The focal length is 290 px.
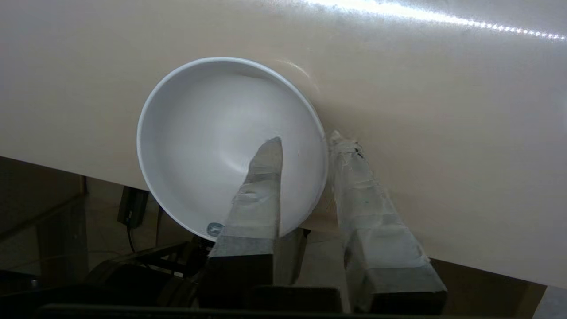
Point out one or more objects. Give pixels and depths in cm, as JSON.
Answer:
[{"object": "counter", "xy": [443, 111], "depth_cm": 20.0}, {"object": "dish", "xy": [230, 146], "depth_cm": 21.0}]

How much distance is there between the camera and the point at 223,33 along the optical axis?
206 millimetres

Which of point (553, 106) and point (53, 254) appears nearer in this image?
point (553, 106)

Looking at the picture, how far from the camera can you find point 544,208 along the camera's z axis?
211mm

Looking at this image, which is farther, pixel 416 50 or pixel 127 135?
pixel 127 135

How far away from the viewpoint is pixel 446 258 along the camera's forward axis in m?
0.235

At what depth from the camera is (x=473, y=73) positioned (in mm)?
191

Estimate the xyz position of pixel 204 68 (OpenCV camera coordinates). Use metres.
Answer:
(-0.046, -0.052, 0.160)

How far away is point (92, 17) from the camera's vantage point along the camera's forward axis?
0.217m

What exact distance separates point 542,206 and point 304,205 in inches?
7.27

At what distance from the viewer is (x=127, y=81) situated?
0.228 metres

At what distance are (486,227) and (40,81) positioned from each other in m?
0.386

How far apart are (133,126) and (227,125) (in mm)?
94

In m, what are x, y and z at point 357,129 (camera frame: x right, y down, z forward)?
(0.054, -0.023, 0.213)

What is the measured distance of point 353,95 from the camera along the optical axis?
0.206 metres

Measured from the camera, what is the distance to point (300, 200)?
176 mm

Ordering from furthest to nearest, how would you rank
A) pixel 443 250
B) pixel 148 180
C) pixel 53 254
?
pixel 53 254 > pixel 443 250 > pixel 148 180

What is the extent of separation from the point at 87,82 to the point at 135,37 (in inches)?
2.35
